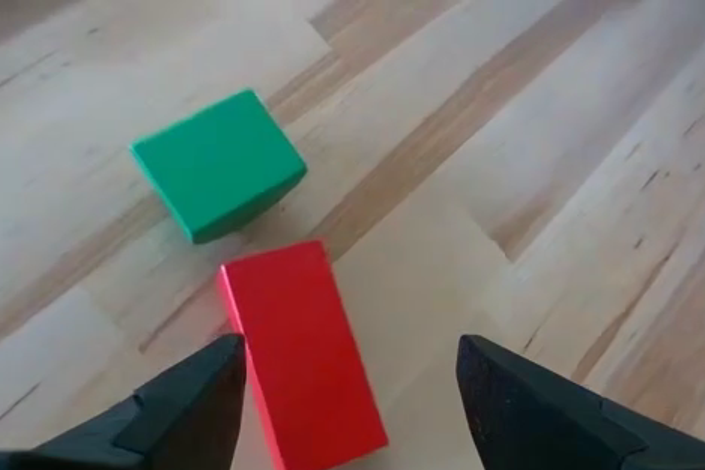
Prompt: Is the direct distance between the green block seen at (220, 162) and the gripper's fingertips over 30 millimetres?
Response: Yes

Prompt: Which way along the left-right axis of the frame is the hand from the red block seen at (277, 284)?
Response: right

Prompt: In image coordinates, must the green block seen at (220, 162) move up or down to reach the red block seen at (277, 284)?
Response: down

